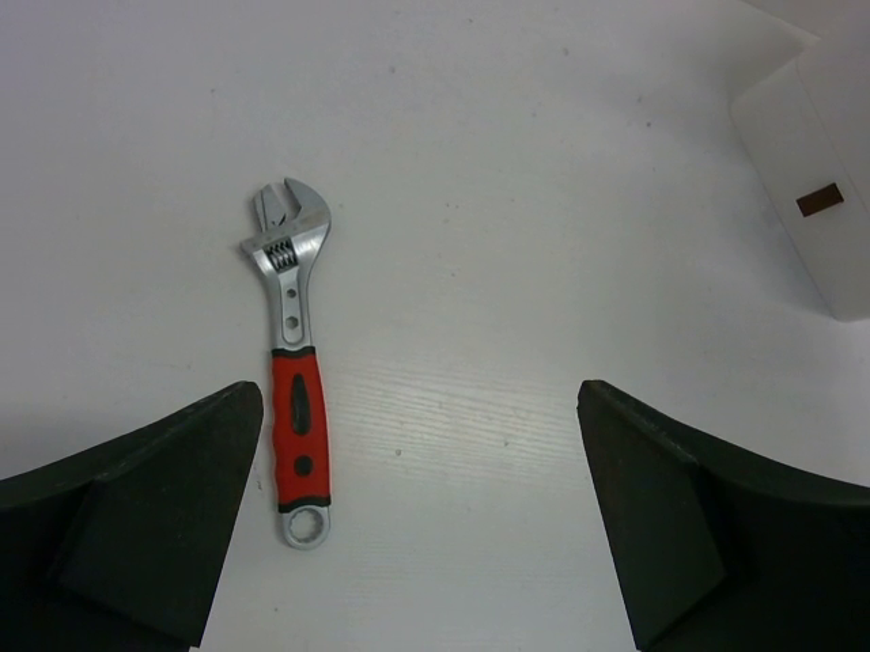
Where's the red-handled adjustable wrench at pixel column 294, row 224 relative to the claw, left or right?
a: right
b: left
b: left
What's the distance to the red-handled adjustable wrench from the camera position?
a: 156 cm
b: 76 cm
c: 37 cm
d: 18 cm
c: 37 cm
